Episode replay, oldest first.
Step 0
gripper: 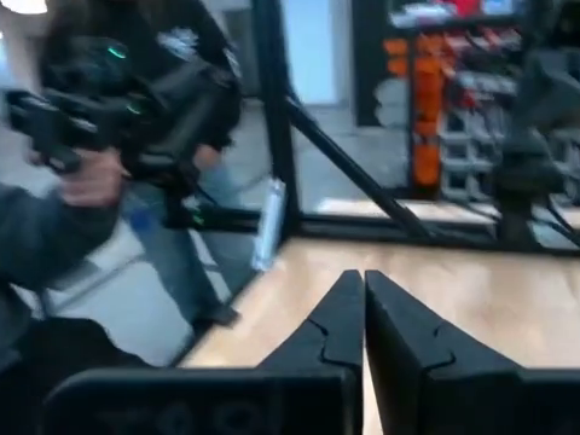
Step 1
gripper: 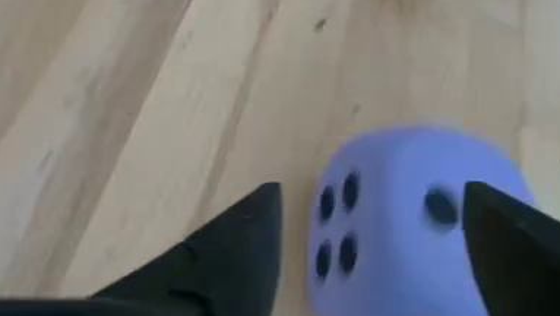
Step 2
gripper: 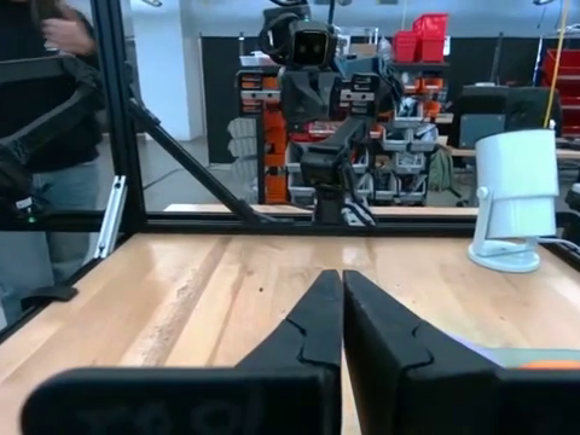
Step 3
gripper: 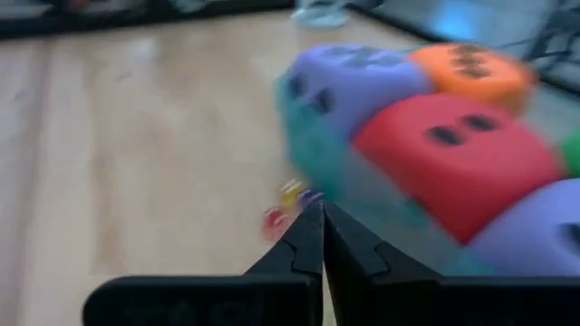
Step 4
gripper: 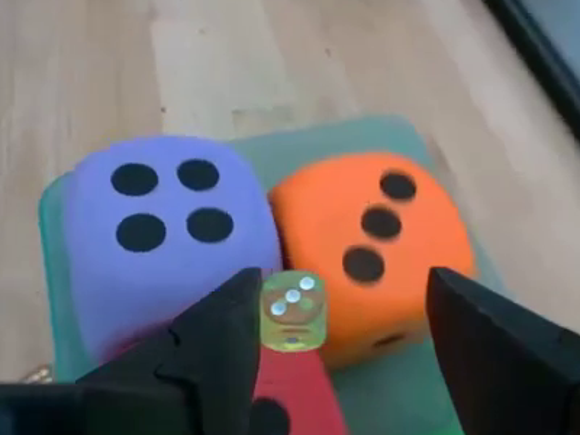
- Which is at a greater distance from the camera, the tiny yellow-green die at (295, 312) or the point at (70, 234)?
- the point at (70, 234)
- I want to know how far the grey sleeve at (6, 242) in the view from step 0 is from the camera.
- 48.4cm
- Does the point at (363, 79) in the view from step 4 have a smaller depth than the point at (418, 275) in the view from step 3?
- no
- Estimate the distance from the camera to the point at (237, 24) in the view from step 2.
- 436.6cm
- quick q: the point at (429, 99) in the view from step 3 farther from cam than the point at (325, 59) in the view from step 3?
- no
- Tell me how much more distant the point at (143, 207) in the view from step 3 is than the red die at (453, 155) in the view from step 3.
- 8.0cm
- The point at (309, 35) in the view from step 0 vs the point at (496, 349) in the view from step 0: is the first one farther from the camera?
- yes
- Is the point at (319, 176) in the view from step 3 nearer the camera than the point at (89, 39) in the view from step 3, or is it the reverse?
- the point at (319, 176) in the view from step 3
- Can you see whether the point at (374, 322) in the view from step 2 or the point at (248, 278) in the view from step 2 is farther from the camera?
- the point at (248, 278) in the view from step 2
